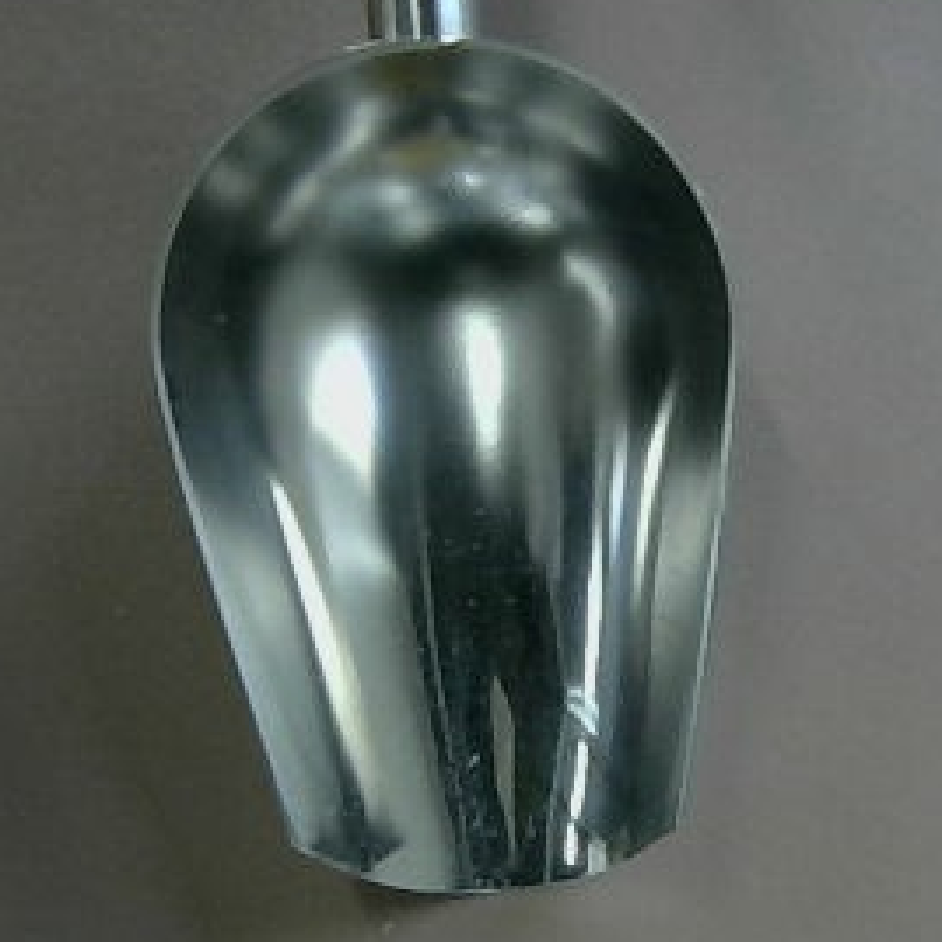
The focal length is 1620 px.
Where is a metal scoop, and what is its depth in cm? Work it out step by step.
Pixel: (442, 337)
Opposite edges: (159, 336), (726, 336)
Apparent size = 726 - 159 = 567 px
Physical size: about 9.5 cm
Depth = focal length * physical size / apparent size = 1620 * 9.5 / 567 = 27.1 cm
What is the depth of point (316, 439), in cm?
27.4
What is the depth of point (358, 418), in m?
0.275
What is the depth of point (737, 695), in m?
0.310
